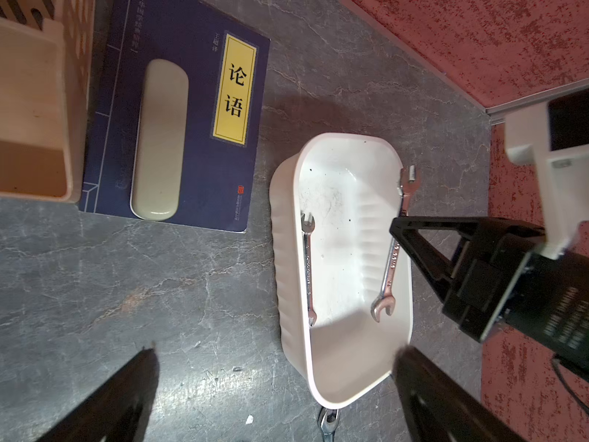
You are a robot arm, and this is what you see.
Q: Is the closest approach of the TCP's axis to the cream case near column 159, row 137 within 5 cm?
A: No.
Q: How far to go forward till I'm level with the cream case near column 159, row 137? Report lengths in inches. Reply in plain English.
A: The approach depth from the fingertips to the cream case near column 159, row 137 is about 4.4 in.
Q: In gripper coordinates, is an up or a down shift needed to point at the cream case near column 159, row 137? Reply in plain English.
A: For pointing at the cream case near column 159, row 137, the required vertical shift in the tool frame is up.
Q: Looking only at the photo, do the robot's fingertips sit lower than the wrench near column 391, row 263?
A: Yes.
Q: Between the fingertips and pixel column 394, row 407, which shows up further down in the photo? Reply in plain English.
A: In the photo, pixel column 394, row 407 appears further down.
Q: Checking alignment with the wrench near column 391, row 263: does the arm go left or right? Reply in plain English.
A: Aligning the TCP with the wrench near column 391, row 263 requires a shift to the right.
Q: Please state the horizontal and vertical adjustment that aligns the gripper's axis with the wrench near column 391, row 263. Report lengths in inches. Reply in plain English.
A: Aligning the claw with the wrench near column 391, row 263 in gripper coordinates takes 4.9 in right and 2.9 in down.
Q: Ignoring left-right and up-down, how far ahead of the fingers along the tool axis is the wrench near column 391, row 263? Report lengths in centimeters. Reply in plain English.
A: In the gripper's forward direction, the gap from the tips to the wrench near column 391, row 263 measures 15.7 cm.
